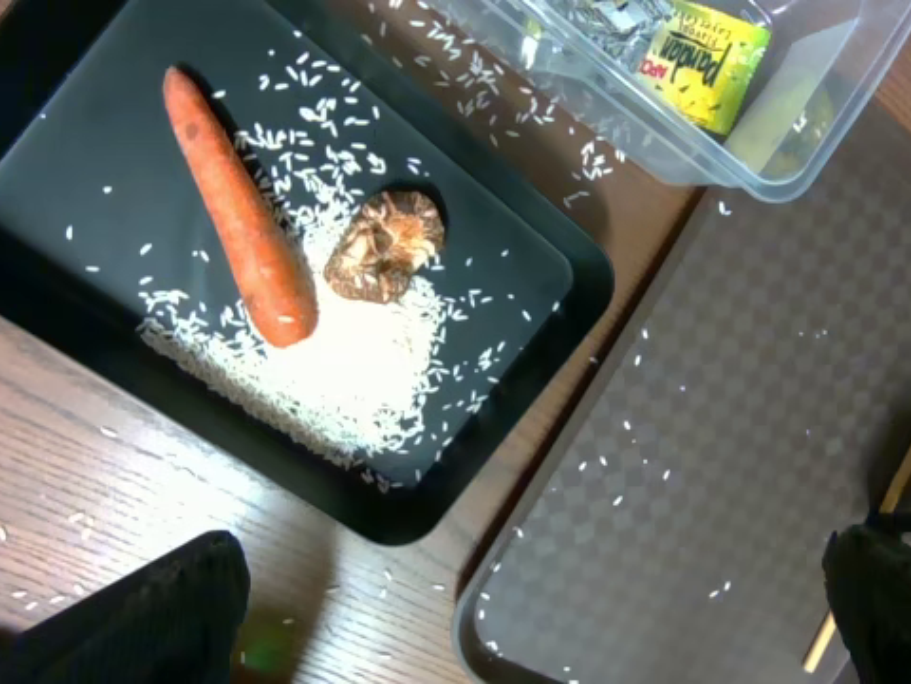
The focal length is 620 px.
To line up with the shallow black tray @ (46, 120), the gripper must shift left.
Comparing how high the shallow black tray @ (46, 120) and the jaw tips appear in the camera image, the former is higher.
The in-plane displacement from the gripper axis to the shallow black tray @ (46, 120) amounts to 8.8 inches to the left and 1.6 inches up.
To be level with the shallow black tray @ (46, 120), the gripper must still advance 8.8 inches.
